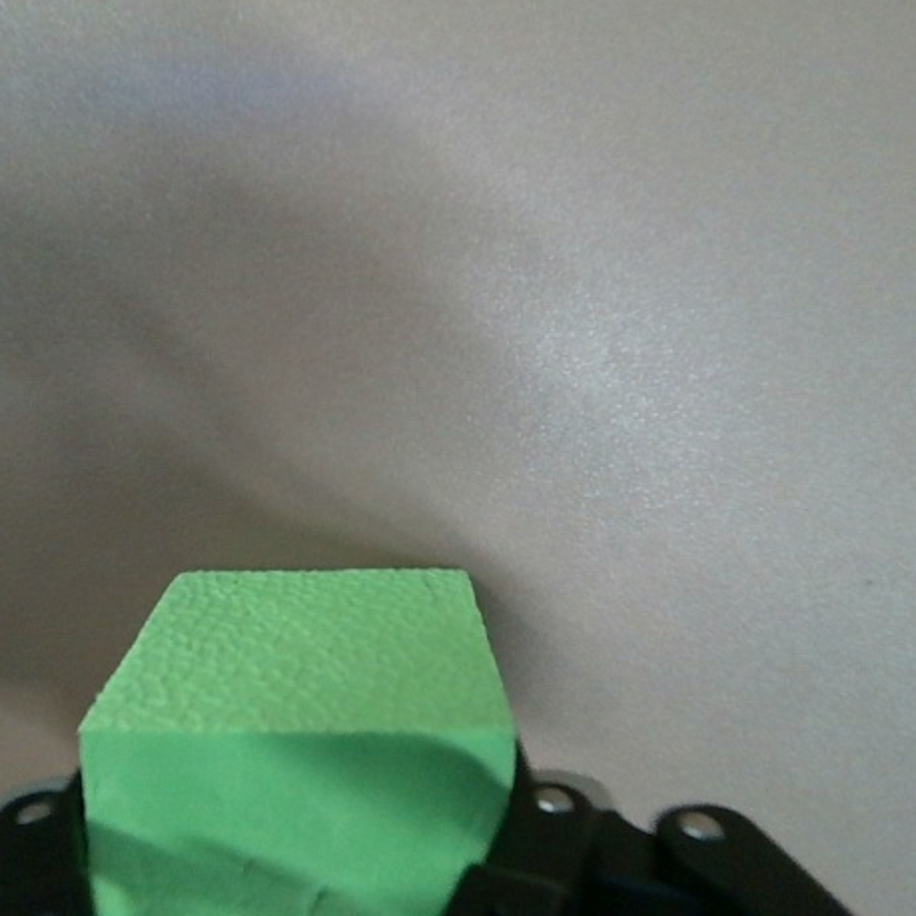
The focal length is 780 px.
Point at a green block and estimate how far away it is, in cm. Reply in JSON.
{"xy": [302, 735], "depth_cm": 10.3}
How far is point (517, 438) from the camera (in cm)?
15.5
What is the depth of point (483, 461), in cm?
15.6
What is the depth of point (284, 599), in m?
0.146
